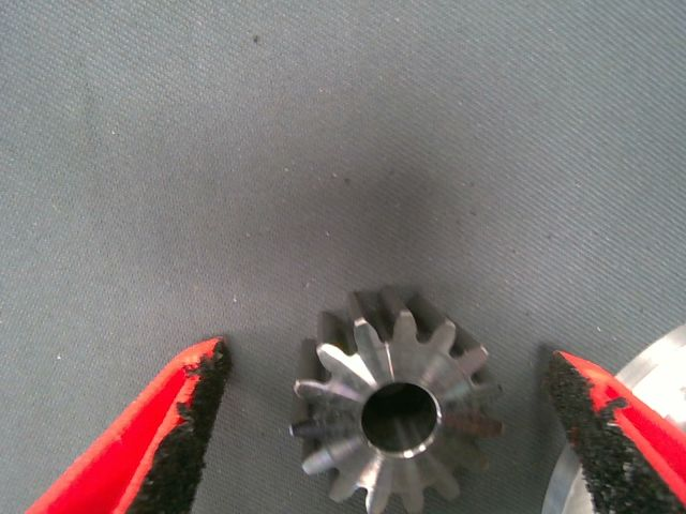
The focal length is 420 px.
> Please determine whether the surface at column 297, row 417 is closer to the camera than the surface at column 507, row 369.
yes
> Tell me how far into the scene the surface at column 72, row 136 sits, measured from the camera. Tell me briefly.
Roughly 90 millimetres.
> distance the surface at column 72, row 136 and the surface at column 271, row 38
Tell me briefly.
Around 49 millimetres.
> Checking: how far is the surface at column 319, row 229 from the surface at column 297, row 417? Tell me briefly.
41 millimetres
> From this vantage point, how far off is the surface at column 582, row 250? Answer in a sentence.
The surface at column 582, row 250 sits about 104 millimetres away.
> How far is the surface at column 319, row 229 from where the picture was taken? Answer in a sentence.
I'd say 98 millimetres.
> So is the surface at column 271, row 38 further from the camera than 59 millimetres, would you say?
yes
